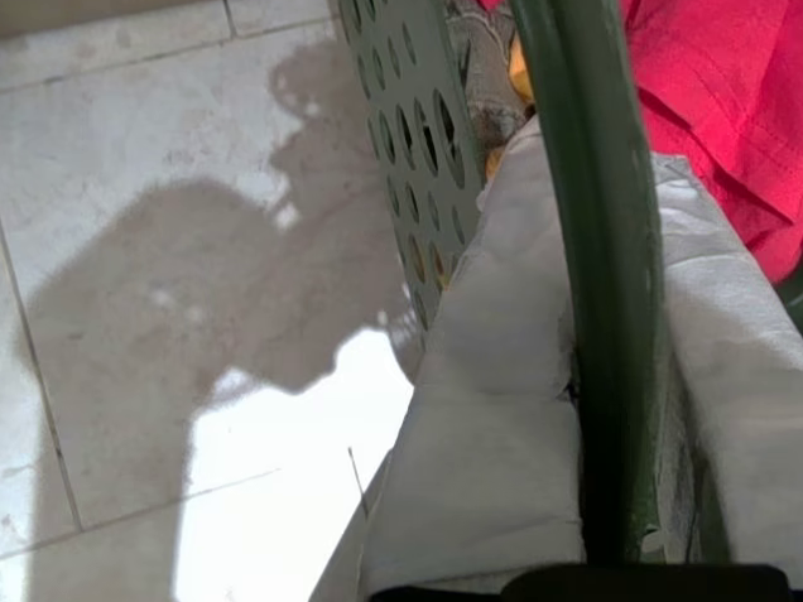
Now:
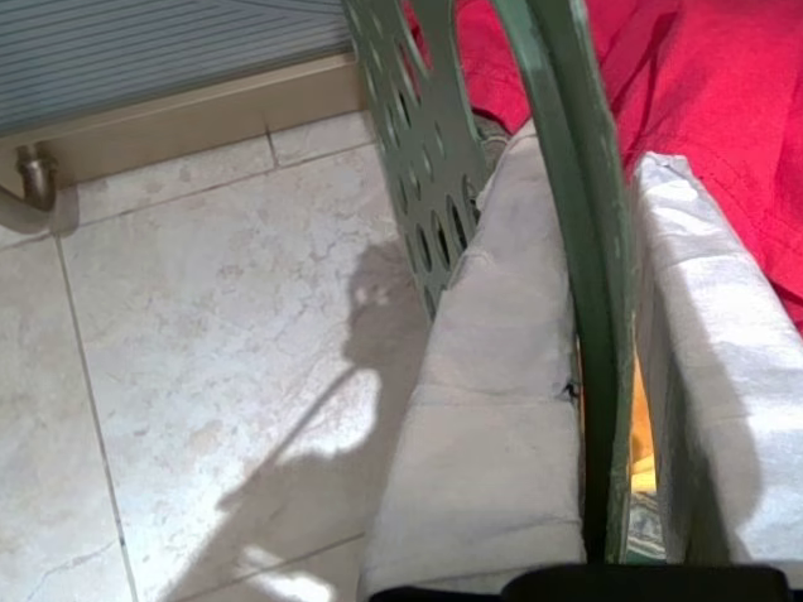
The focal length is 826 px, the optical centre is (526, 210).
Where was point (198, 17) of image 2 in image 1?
out of view
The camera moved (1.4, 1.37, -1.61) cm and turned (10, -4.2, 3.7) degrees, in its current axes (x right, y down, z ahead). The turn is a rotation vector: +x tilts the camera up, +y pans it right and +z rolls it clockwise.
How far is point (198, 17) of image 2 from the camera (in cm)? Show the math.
Match in image 1: out of view, so can't triangulate
Depth ≈ 48.3 cm
